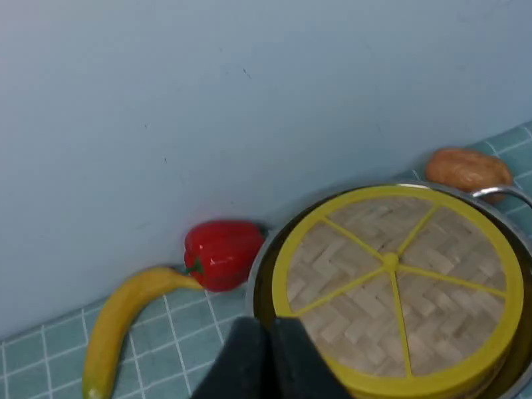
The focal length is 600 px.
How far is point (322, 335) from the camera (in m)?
0.519
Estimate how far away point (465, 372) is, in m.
0.476
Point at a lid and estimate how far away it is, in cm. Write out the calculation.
Position in the image: (398, 282)
Edges: (321, 204), (484, 372)
Size in the image = √((484 - 321)² + (372 - 204)²) = 234 px
Physical size ≈ 21.6 cm
Depth = focal length × physical size / size in the image = 600 × 21.6 / 234 = 55.4 cm
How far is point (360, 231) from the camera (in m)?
0.569
